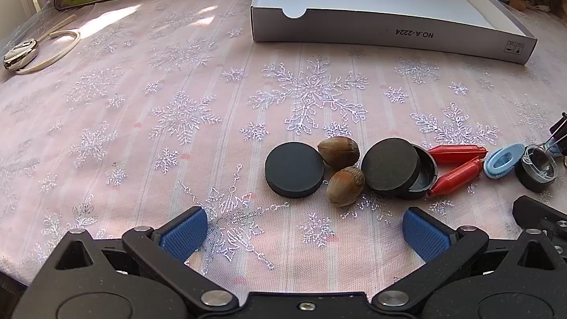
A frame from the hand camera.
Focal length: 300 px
> How wide is the black round disc at x=293, y=168 from the gripper's point of view? (in centimetres) No need to be exact. Reply in plain English.
Somewhere near 3 cm.
> Would the brown nut at x=345, y=186 go between two walls 0.7 cm apart? Return a boolean.
False
> What is the Euclidean distance between the brown nut at x=345, y=186 and the black round disc at x=293, y=168? (in centimetres) No need to be exact. Reply in plain English.
I'd say 3 cm.
> Depth to the brown nut at x=345, y=186, please. (in centimetres) No need to be exact. Reply in plain English.
That's 15 cm.
> Distance of the black round disc at x=293, y=168 from the lens? (in centimetres) No need to be exact. Reply in plain English.
I'd say 17 cm.
